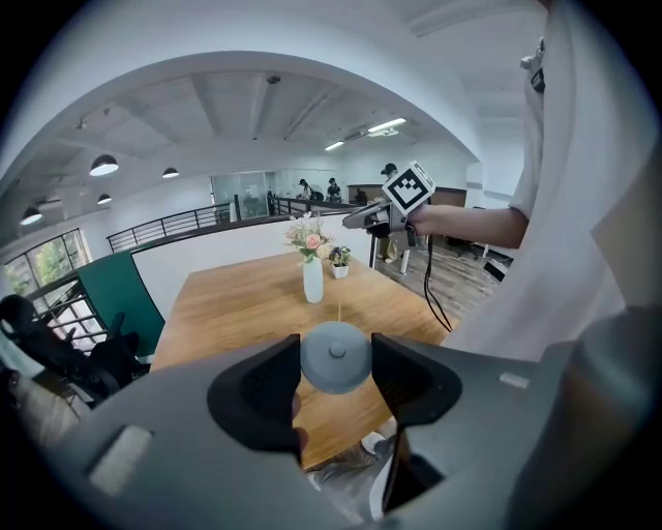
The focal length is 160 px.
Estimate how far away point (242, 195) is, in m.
4.706
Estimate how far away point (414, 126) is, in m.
3.298
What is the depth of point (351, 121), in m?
3.809
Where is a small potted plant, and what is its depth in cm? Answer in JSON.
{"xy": [338, 257], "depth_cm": 71.3}
